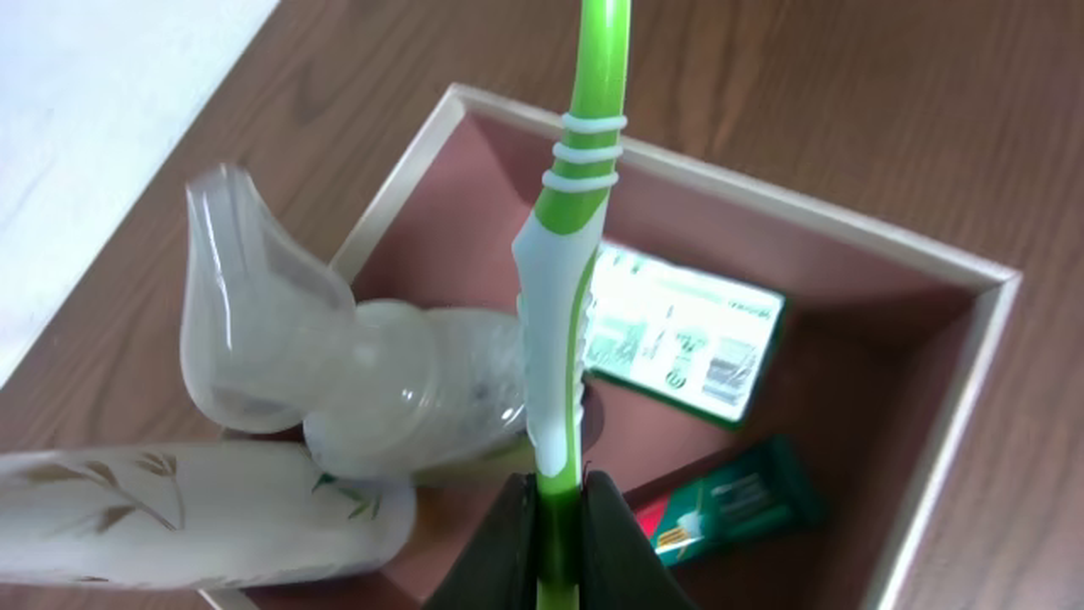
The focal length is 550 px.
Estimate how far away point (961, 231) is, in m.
0.232
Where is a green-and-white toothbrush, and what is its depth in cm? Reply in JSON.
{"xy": [554, 246], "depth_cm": 7.9}
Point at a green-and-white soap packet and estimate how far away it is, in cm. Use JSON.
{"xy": [683, 322], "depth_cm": 21.4}
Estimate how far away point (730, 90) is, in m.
0.285
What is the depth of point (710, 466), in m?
0.221
